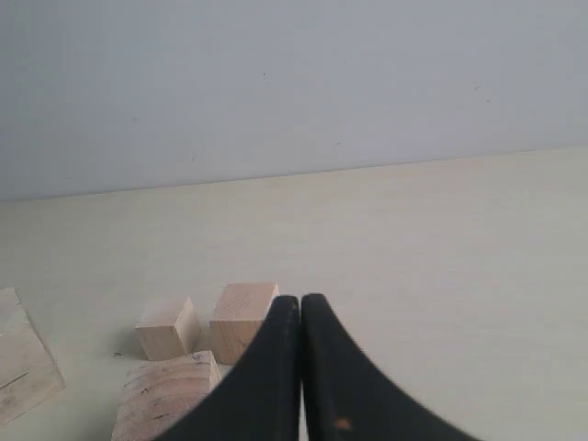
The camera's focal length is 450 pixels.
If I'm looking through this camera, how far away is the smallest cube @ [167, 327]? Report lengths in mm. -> Roughly 389mm from the viewpoint.
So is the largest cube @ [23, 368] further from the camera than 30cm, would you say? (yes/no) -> yes
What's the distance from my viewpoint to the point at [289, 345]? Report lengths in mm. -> Around 90mm.
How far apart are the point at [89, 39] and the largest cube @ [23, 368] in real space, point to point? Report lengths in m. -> approx 0.483m
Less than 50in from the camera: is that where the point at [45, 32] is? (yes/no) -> yes
